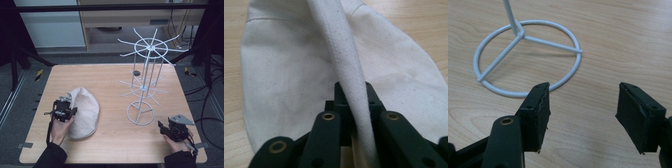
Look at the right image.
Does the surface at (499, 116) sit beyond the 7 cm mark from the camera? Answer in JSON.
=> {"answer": true}
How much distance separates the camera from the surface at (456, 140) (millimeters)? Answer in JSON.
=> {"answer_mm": 143}
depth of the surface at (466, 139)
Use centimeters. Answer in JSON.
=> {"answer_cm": 14.3}
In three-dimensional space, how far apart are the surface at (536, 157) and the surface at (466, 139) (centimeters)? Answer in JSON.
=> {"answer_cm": 6.7}
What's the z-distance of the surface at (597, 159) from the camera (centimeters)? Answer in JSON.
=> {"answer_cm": 12.7}
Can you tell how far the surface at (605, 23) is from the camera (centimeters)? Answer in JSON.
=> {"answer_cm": 23.7}
